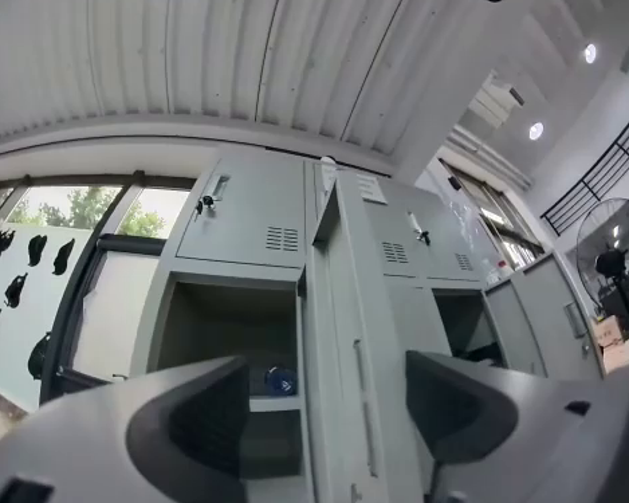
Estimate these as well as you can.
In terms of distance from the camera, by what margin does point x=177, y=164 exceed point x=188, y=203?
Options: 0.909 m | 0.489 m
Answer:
0.909 m
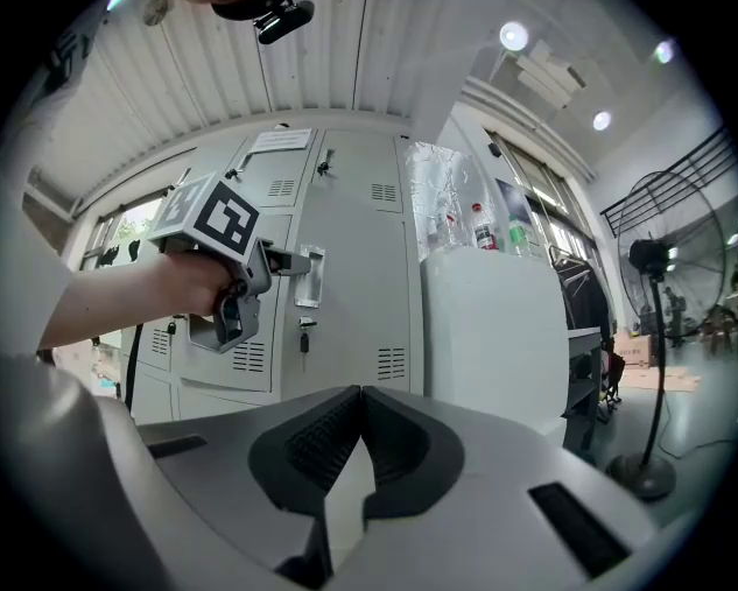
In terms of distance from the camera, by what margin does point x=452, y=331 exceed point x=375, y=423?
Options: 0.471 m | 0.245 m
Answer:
0.245 m
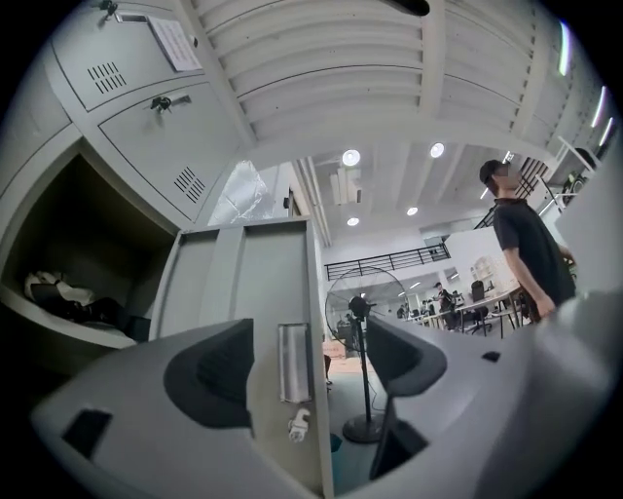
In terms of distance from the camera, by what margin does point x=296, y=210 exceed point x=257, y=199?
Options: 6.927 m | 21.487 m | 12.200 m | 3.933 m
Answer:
3.933 m
